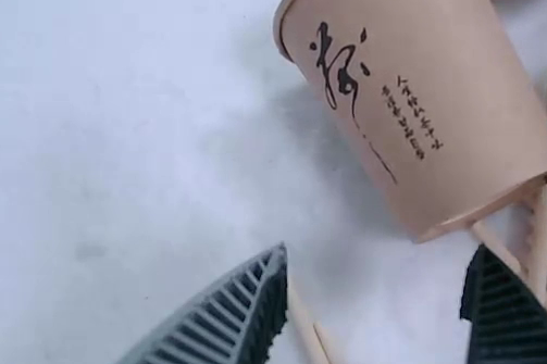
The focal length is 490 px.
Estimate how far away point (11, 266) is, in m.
0.173
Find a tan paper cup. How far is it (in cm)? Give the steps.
Position in the image: (389, 26)
Edges: (334, 115), (502, 31)
Span in the image = √((502 − 334)² + (115 − 31)²) = 188 px
Real span ≈ 5.2 cm
Depth = focal length × real span ÷ span in the image = 490 × 5.2 ÷ 188 = 13.6 cm
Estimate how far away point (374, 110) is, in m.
0.133
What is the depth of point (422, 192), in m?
0.128
